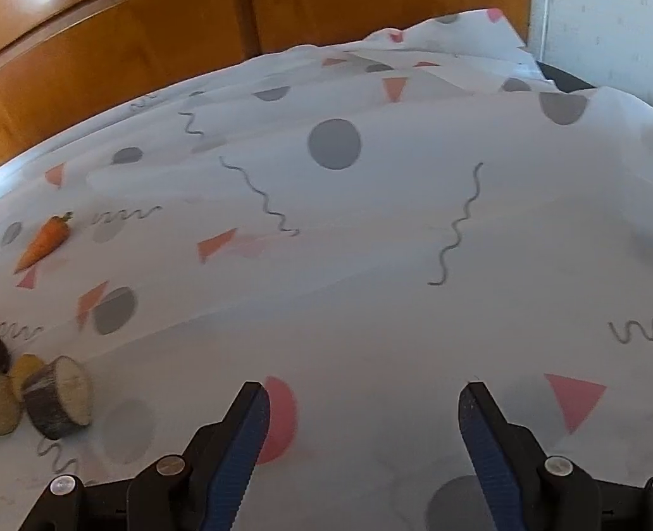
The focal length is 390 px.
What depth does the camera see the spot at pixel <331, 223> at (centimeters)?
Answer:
21.0
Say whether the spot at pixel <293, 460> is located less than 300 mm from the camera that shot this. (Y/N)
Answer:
Y
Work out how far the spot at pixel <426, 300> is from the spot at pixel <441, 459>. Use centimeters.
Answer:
7.0
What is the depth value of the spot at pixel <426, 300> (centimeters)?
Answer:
16.5
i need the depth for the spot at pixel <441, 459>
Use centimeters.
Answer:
11.8
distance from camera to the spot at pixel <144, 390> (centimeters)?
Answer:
15.5
